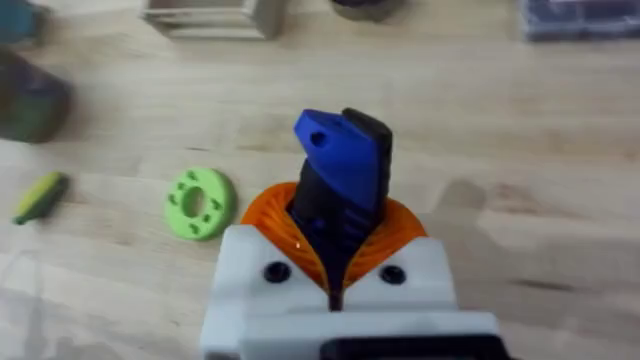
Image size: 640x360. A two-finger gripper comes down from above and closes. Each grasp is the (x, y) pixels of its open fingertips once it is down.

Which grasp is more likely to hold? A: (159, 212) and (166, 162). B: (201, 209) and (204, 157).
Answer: B

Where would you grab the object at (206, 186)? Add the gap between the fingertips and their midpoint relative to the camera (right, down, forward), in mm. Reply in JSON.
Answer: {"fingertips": [[191, 248], [202, 208]], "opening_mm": 50, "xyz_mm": [-153, 65, 441]}

